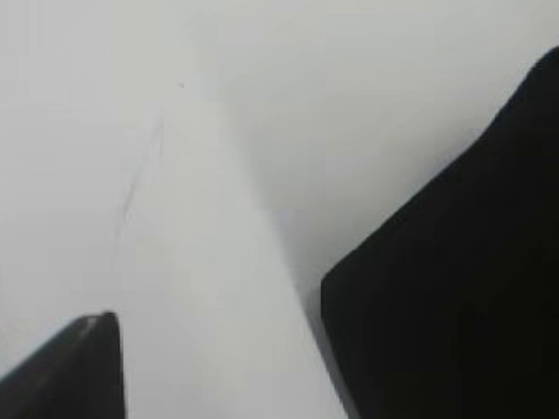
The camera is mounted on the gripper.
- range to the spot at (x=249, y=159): 30 cm
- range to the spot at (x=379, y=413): 26 cm
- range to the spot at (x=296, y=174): 30 cm
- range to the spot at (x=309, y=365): 27 cm
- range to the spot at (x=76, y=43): 31 cm
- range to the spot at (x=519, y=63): 34 cm
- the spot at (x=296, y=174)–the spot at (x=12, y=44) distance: 11 cm
